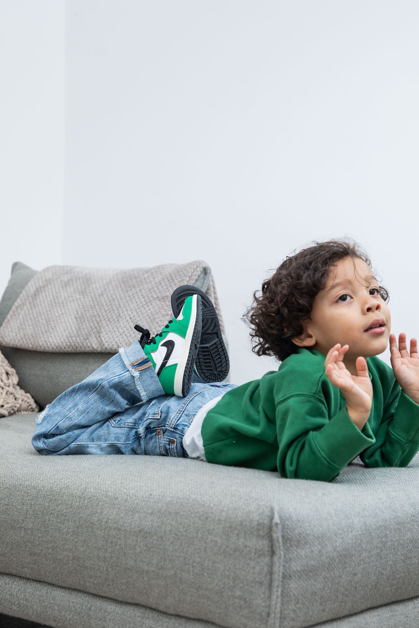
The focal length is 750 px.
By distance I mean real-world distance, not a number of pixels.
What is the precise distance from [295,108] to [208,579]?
80.3 inches

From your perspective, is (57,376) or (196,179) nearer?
(57,376)

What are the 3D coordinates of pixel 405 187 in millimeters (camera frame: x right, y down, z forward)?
(639, -414, 2443)

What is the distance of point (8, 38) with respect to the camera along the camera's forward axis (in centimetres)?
320

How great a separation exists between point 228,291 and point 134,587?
1.84 metres

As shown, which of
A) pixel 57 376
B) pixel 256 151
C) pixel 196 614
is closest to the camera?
pixel 196 614

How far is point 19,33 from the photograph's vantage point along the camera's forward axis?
3248mm

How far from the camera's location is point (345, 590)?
39.3 inches

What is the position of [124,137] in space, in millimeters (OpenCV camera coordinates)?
(-360, -746, 3208)

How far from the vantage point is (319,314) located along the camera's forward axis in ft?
4.34

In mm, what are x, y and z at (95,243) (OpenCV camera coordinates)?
(-498, -309, 3294)

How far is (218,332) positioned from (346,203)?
3.56ft

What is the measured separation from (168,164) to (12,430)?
5.05 ft

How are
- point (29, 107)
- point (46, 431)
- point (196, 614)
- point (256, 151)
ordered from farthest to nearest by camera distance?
point (29, 107) > point (256, 151) > point (46, 431) > point (196, 614)

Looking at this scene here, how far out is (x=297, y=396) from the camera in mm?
1170

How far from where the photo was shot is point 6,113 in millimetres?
3170

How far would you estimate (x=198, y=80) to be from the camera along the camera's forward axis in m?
2.97

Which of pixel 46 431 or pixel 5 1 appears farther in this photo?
pixel 5 1

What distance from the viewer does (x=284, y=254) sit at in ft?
8.88

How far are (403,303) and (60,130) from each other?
181 cm

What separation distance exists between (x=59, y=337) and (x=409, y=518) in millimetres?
1313

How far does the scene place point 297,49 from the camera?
2684 mm

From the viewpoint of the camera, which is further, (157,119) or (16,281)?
(157,119)
